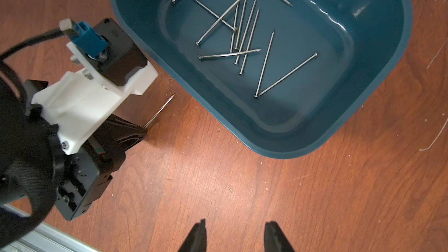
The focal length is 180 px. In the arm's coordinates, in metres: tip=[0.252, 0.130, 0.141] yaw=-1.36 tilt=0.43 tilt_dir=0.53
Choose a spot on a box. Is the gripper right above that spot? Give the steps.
Box: at (394, 53)
Spot straight below the gripper: (255, 169)
Error right in the image ≈ 0.103 m
Error up in the image ≈ 0.101 m
Image right, in the arm's axes = (cos(yaw), sin(yaw)) = (cos(-1.36), sin(-1.36)) = (0.209, -0.978)
Image up, in the arm's axes = (-sin(yaw), cos(yaw)) = (0.978, 0.209)
Move = error right * image right + error up * image up = 0.103 * (0.209, -0.978) + 0.101 * (0.978, 0.209) = (0.120, -0.080) m
Target = tip + move = (0.252, 0.130) + (0.120, -0.080) = (0.372, 0.050) m
Distance to move = sqrt(0.120^2 + (-0.080)^2) = 0.144 m
Lined up (within 0.02 m)? 0.144 >= 0.02, so no
